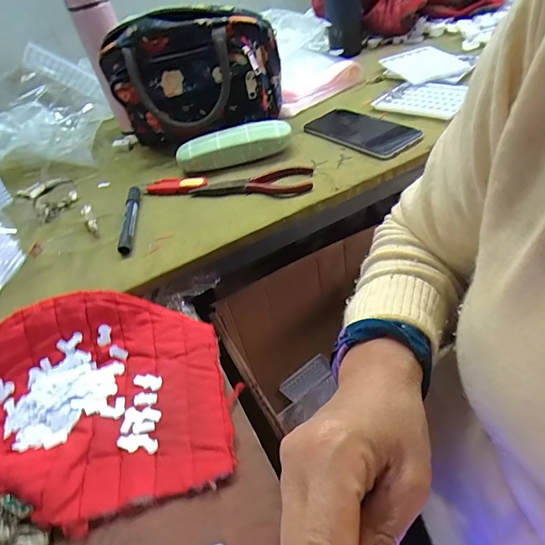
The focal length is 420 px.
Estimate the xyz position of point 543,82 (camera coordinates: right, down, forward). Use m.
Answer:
(0.132, -0.093, 0.203)

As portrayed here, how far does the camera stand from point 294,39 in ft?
2.734

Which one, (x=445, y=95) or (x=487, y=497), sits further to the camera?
(x=445, y=95)

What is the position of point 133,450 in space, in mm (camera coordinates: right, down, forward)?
(-110, 140, 329)

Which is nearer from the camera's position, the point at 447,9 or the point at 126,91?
the point at 126,91

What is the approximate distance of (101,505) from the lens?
0.300 metres

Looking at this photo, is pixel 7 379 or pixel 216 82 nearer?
pixel 7 379

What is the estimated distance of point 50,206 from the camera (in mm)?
566

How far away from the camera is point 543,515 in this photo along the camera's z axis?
23.5cm

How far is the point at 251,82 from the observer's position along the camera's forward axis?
0.584 metres

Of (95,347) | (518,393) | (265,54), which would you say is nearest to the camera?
(518,393)

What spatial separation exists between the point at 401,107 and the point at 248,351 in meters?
0.498

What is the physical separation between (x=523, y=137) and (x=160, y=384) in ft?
1.057

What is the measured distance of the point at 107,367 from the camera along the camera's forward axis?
1.277 feet

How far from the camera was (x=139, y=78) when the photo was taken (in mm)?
587

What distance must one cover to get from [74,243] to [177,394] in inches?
9.83

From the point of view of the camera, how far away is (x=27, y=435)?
350mm

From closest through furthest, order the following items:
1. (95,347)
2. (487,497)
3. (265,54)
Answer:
(487,497)
(95,347)
(265,54)

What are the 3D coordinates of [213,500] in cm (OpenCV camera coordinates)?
(-4.2, 16.1, 29.5)

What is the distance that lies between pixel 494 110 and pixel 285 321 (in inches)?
24.38

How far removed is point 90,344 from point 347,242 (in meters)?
0.528

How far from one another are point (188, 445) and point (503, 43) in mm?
336

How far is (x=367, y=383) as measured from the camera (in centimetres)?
23.3
